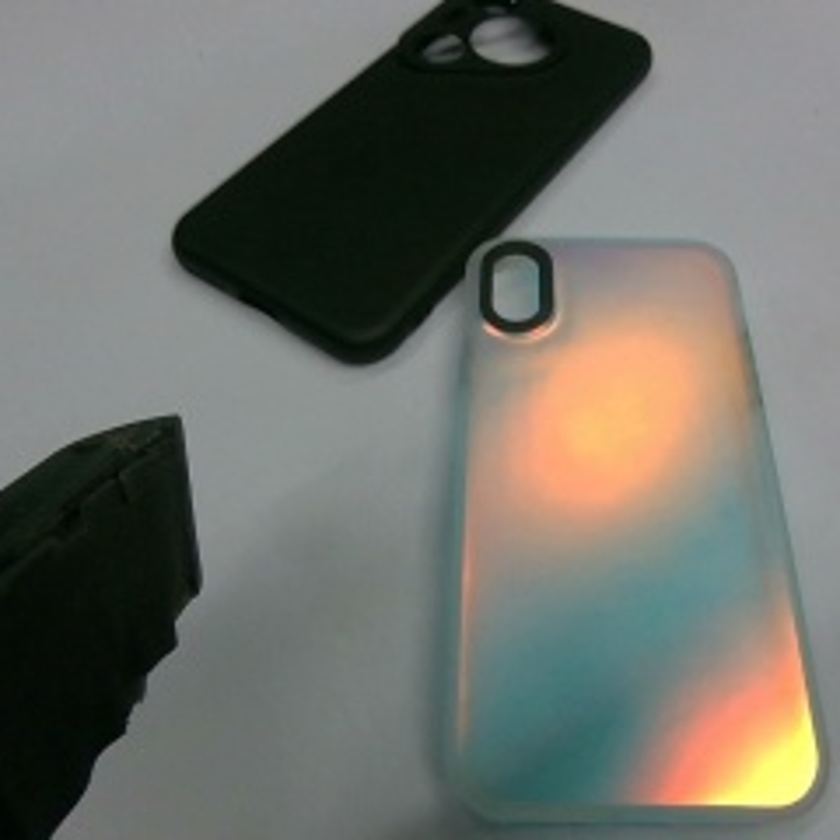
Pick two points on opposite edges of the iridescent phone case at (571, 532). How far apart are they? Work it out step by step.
Actual size: about 7.9 cm
Opposite edges: (446, 532), (785, 532)
Apparent size = 785 - 446 = 339 px
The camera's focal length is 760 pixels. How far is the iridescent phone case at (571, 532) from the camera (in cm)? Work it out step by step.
Distance from the camera = focal length * actual size / apparent size = 760 * 7.9 / 339 = 17.7 cm
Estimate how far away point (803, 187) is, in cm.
23.9
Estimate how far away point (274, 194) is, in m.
0.220
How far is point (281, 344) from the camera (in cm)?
20.4
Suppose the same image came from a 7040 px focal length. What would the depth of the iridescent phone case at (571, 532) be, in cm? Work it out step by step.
Distance from the camera = focal length * actual size / apparent size = 7040 * 7.9 / 339 = 164.1 cm
